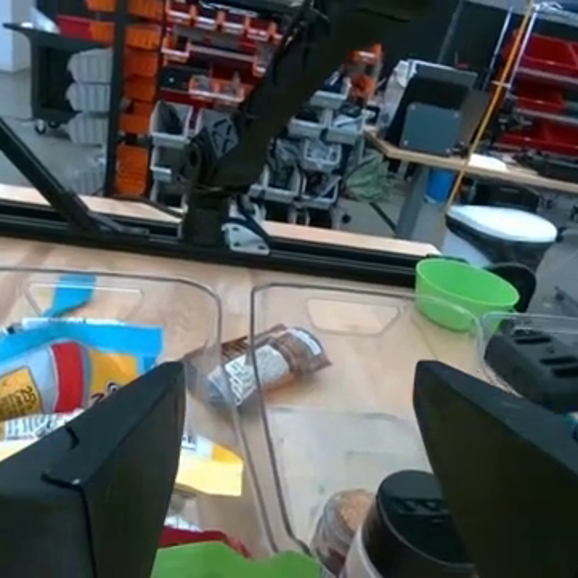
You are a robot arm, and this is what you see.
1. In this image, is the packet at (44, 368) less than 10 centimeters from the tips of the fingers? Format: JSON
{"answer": false}
